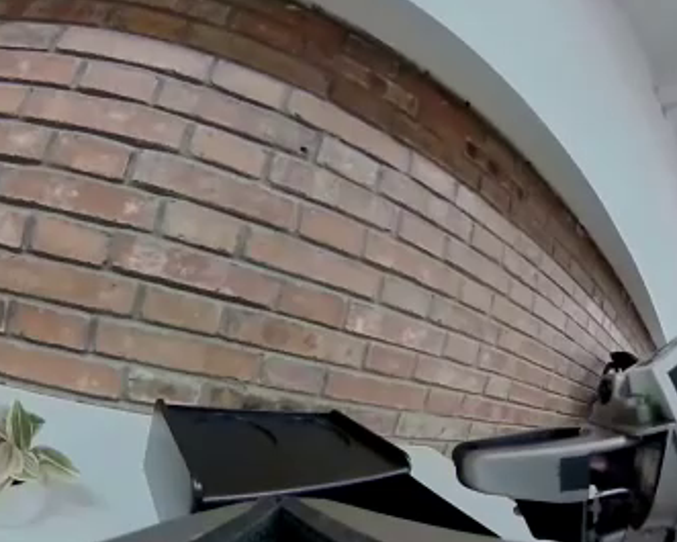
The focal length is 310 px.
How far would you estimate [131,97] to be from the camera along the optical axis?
0.35 m

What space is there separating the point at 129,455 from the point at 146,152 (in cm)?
38.5

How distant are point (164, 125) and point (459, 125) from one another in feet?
1.83

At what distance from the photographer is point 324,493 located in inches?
8.29

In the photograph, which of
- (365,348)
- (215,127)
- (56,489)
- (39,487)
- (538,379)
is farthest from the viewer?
(538,379)

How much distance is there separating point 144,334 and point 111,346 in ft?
0.16

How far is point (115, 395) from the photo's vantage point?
0.32 meters

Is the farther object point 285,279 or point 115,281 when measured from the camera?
point 285,279

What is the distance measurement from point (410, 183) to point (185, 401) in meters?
0.52

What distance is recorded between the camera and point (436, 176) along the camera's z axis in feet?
1.98

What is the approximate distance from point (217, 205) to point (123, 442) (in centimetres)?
33.1

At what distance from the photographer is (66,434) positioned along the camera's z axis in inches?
8.76

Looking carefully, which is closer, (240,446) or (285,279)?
(240,446)

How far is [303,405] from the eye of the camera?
45.8cm

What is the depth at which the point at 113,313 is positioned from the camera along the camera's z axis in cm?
33.1

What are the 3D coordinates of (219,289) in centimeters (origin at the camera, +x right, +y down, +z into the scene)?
(-16.1, 2.2, 40.2)

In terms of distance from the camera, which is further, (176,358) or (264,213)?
(264,213)

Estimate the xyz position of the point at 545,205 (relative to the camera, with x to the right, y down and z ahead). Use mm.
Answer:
(558, -191, 805)

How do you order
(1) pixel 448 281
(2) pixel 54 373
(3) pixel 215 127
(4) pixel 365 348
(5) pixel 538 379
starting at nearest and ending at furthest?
(2) pixel 54 373 → (3) pixel 215 127 → (4) pixel 365 348 → (1) pixel 448 281 → (5) pixel 538 379

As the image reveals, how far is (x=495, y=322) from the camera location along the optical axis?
0.69 m

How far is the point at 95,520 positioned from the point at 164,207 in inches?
14.51

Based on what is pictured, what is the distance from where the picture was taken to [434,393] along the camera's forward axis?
0.60 meters

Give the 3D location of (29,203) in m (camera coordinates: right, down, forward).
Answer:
(-0.386, -0.112, 0.282)
